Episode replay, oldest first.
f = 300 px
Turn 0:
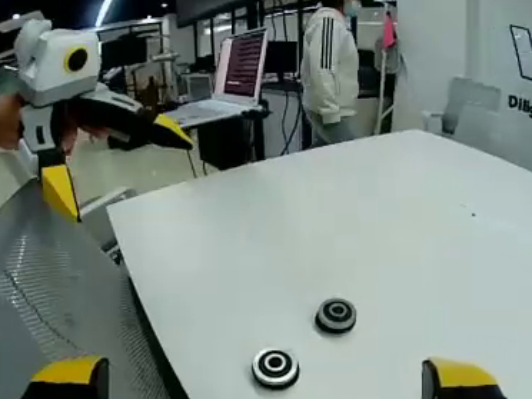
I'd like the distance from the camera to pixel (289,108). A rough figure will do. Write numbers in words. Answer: two hundred twenty-one centimetres
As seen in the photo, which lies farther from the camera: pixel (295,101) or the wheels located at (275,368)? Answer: pixel (295,101)
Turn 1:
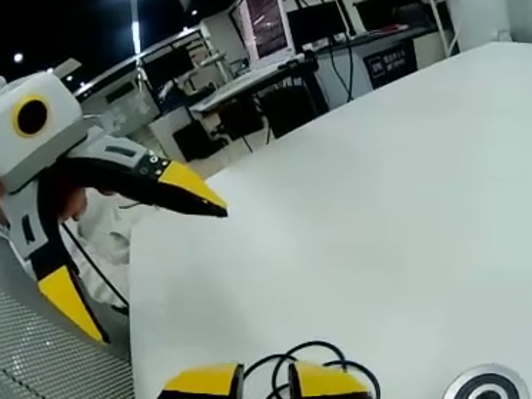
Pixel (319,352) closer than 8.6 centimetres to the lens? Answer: no
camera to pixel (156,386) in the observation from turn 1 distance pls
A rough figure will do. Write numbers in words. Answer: seventeen centimetres
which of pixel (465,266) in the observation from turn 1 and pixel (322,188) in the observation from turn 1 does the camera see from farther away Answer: pixel (322,188) in the observation from turn 1
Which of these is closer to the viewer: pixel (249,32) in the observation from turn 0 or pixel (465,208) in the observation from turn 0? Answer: pixel (465,208) in the observation from turn 0
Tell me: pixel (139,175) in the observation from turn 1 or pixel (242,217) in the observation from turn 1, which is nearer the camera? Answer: pixel (139,175) in the observation from turn 1
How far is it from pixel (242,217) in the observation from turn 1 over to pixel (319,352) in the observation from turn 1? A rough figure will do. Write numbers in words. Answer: twenty centimetres
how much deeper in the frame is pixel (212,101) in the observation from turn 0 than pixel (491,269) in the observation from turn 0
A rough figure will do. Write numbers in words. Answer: sixty-three centimetres
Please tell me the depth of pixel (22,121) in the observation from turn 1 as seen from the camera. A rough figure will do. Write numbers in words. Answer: fourteen centimetres
